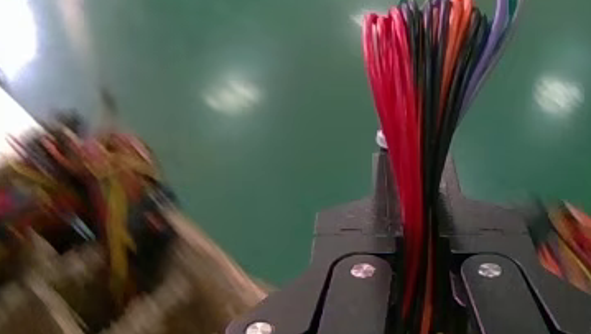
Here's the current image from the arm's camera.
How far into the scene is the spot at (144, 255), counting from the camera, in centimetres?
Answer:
54
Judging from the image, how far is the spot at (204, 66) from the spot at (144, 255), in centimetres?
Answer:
201
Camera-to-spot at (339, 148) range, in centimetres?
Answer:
217
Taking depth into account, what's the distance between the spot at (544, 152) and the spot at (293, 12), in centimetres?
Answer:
114
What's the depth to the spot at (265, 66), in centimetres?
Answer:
250
